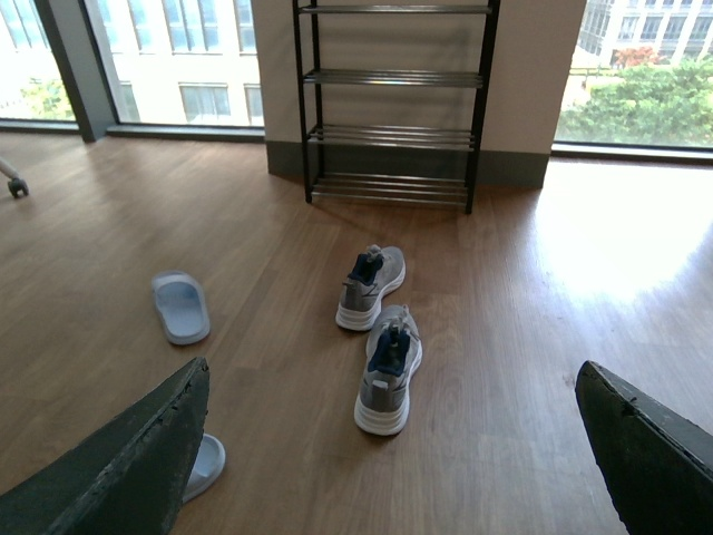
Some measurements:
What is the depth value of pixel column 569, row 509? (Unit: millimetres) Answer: Pixel column 569, row 509 sits about 588 millimetres away.
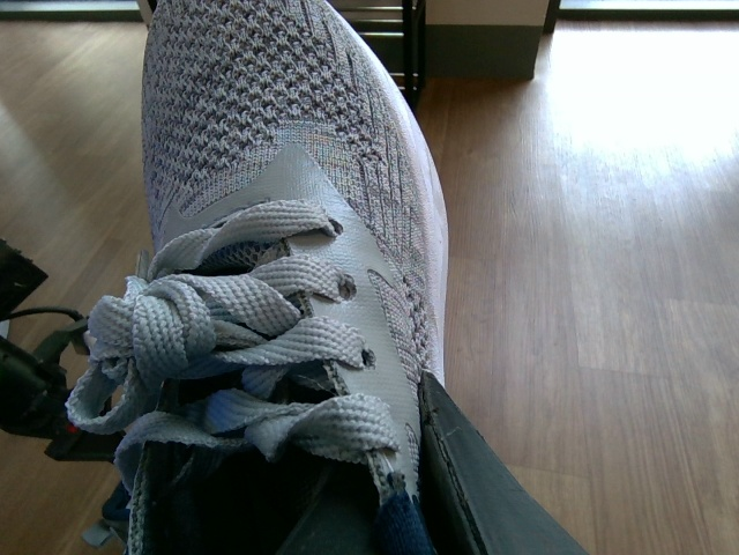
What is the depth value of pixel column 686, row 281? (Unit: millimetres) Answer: Pixel column 686, row 281 sits about 689 millimetres away.
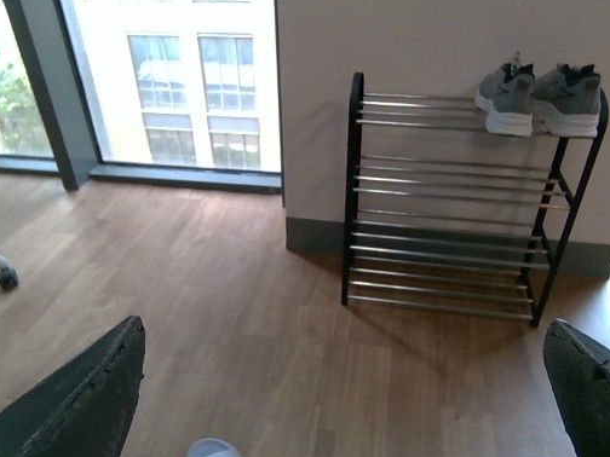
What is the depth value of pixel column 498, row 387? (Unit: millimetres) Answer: Pixel column 498, row 387 sits about 979 millimetres away.
